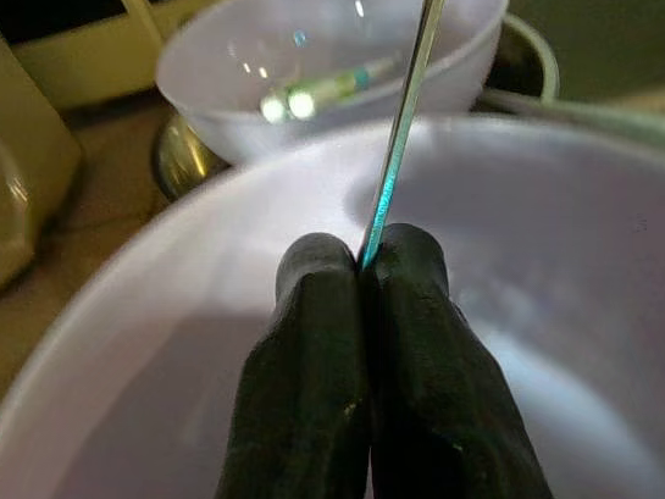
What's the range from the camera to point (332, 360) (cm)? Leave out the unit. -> 6.0
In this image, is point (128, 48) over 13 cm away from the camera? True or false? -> true
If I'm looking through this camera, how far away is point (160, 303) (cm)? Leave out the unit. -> 12.1
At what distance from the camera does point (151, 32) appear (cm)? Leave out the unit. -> 26.8
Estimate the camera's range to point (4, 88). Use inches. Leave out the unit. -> 8.3
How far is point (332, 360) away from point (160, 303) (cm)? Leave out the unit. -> 7.4
